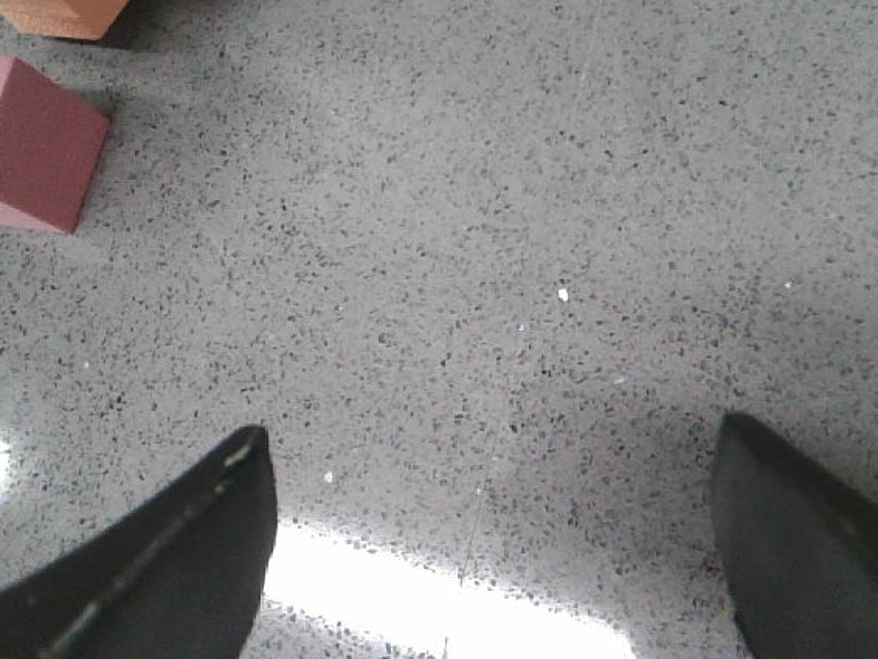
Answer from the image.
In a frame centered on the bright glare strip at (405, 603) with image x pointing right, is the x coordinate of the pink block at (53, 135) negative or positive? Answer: negative
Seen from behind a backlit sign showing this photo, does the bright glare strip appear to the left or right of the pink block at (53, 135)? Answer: left
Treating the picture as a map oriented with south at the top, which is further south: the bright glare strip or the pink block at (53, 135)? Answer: the pink block
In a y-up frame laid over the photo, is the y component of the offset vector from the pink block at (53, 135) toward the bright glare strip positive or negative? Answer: negative
